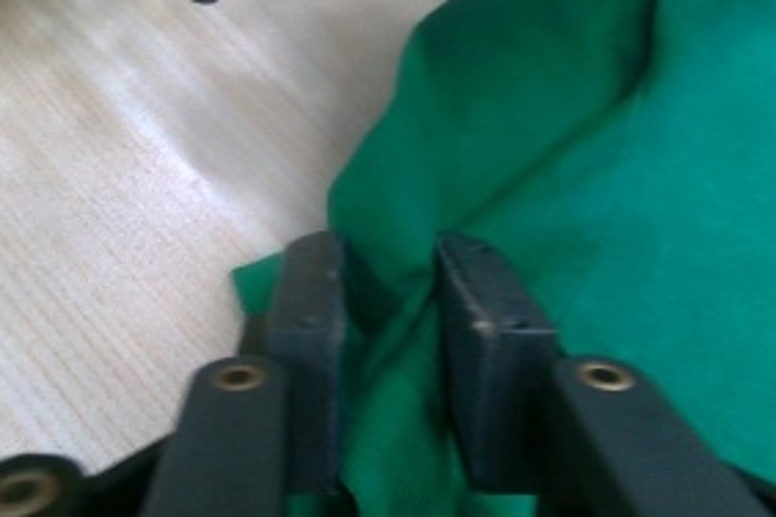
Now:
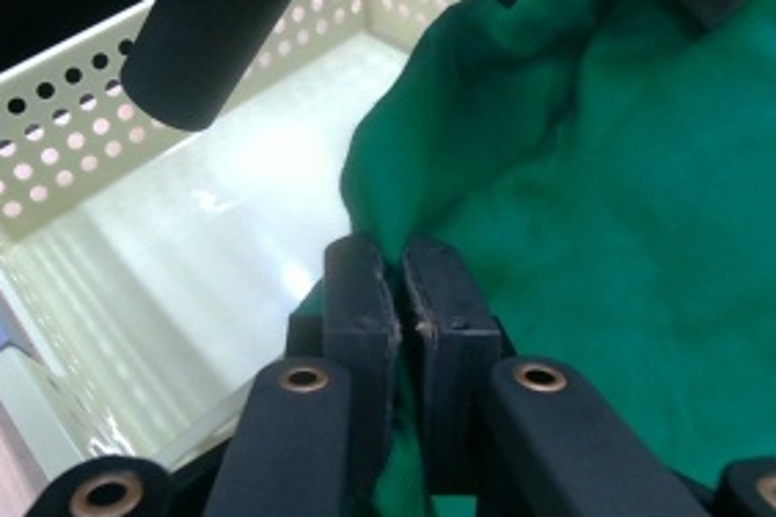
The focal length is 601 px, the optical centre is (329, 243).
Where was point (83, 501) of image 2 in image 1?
on the gripper
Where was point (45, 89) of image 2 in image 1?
out of view
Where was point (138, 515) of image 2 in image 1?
on the gripper
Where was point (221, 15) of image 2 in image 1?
moved
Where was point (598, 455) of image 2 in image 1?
on the gripper
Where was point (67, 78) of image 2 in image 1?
out of view
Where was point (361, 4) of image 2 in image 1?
out of view
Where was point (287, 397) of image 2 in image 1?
on the gripper
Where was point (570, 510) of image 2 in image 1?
on the gripper
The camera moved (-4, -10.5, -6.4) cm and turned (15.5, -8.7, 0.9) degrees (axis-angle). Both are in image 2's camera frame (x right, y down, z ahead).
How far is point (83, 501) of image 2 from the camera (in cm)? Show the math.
In image 1: it moves with the camera, so can't triangulate
Depth ≈ 5.5 cm
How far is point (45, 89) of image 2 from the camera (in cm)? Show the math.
In image 1: out of view, so can't triangulate
Depth ≈ 29.9 cm
